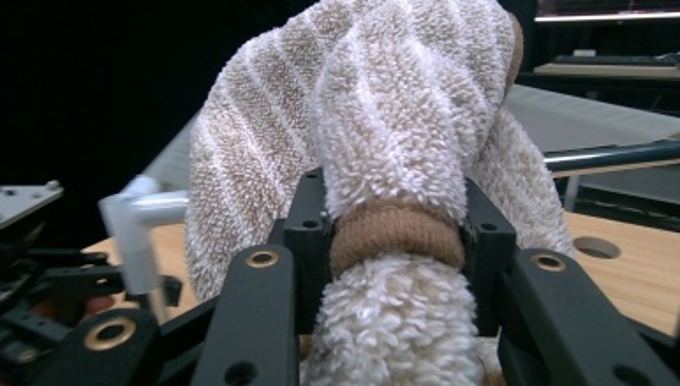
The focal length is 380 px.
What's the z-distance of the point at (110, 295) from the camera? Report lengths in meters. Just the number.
0.291
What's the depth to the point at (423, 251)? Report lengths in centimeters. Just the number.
6.9
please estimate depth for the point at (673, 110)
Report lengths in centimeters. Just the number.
144.7
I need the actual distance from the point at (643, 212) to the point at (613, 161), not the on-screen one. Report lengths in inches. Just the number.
65.8
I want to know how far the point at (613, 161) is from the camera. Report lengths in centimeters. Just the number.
15.6
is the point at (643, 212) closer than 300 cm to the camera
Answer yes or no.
yes
